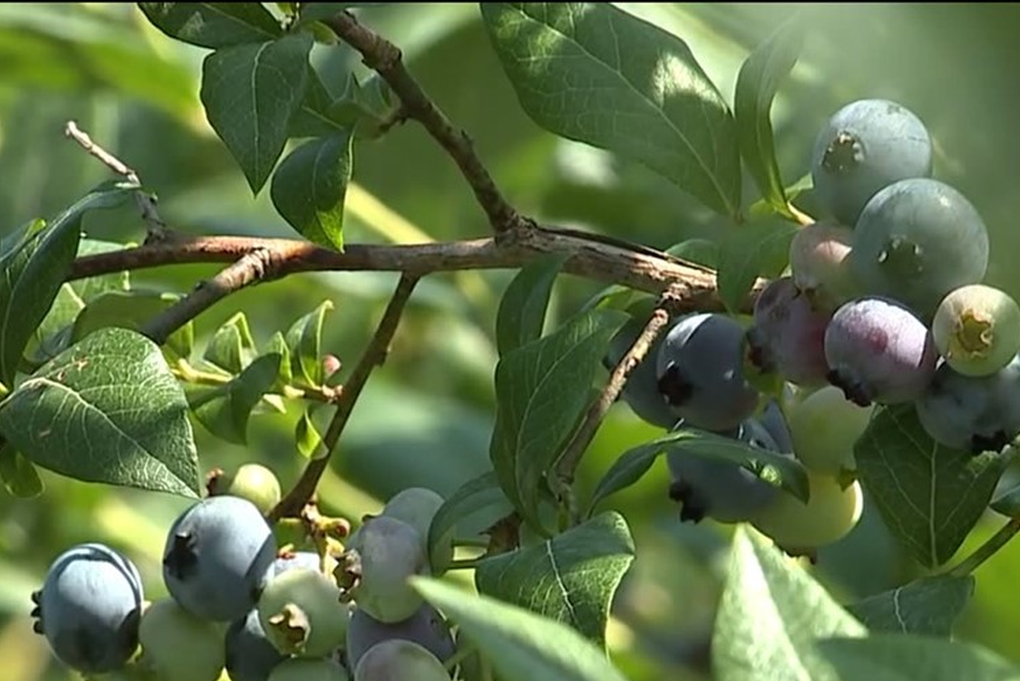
What's the range from the camera to the blueberry seen at (919, 244)? Roughly is fine.
Answer: 36 cm
What depth does the camera see the cluster of blueberries seen at (312, 666) at? Roughly is fine.
Answer: 39 cm
Guess how far the thin twig seen at (347, 402) is from the lens. Roughly is fine.
Answer: 40 cm
I want to know how far the spot at pixel (894, 137) is from the camera. Roughly is fine.
Answer: 37 cm
What's the length of the vector from the cluster of blueberries seen at (312, 666) to the blueberry seen at (919, 244)? Roughly is fine.
Answer: 9 cm
Could you tell me how far apart the spot at pixel (178, 673) and the thin twig seen at (347, 402) really are? Roughly is fine.
Answer: 4 cm
